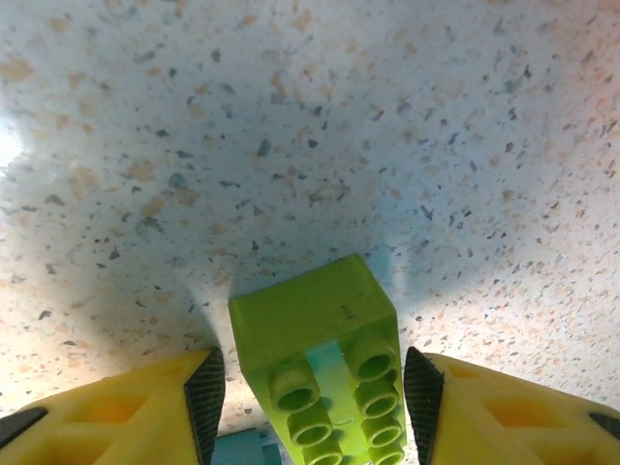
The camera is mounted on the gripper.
- depth order the point at (597, 287) vs the lime brick located at (316, 329) - farther: The point at (597, 287).
- depth at the point at (437, 421): 7.1 centimeters.
- the point at (247, 289) distance from viewpoint: 8.3 centimeters.
- the point at (320, 291) distance from lens: 8.0 centimeters.
- estimated depth of the point at (271, 190): 7.1 centimeters.
- distance camera to the point at (360, 403): 8.0 centimeters.
